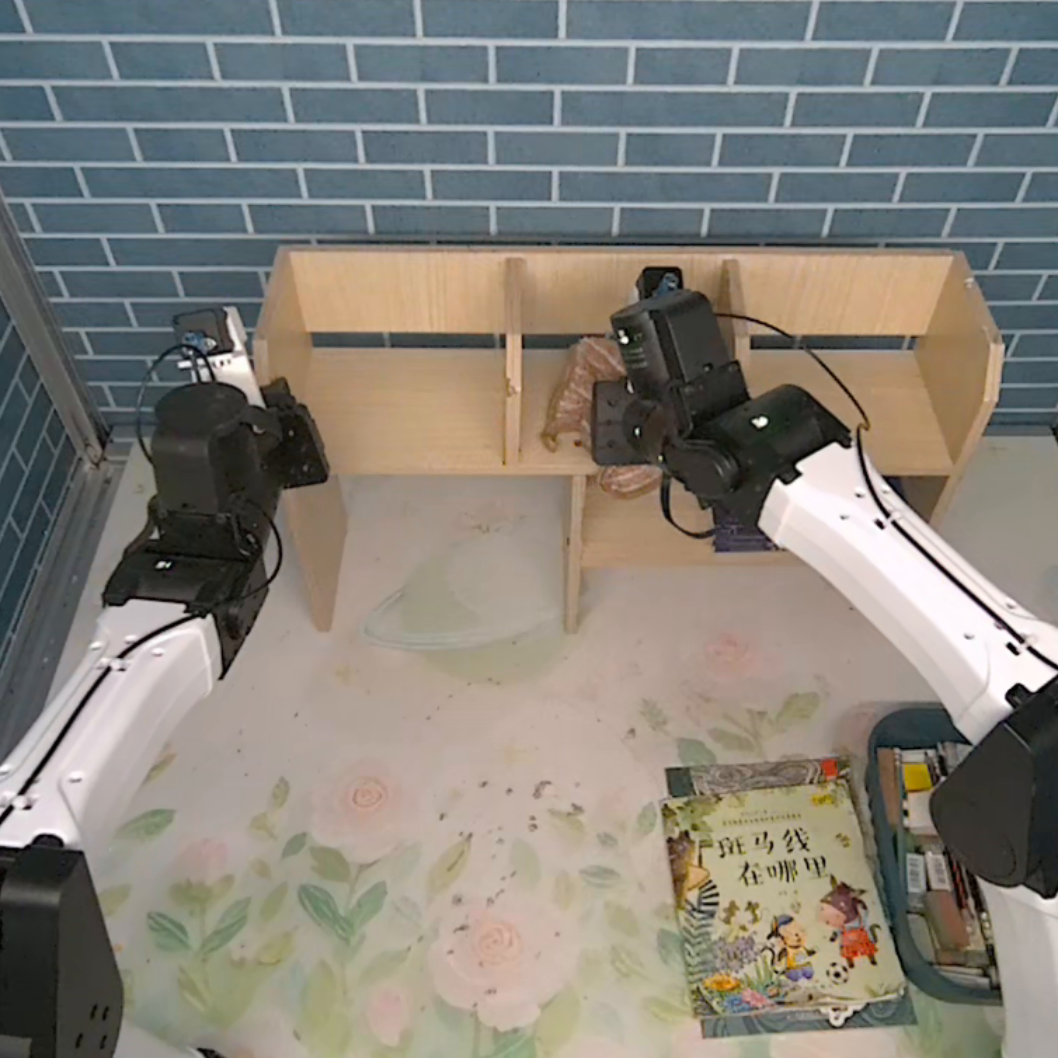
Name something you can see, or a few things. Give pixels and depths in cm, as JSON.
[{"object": "illustrated children's picture book", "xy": [789, 932], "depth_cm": 85.1}]
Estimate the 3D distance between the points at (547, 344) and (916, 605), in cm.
44.6
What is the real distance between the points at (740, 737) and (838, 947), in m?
0.207
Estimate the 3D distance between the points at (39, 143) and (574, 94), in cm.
51.2
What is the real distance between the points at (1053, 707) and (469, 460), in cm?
47.6
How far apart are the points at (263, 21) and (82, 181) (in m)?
0.263
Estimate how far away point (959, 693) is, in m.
0.549
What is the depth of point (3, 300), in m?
1.084
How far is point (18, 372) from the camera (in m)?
1.122
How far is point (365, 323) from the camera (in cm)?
91.9
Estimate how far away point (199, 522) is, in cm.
63.8
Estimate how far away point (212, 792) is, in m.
0.946
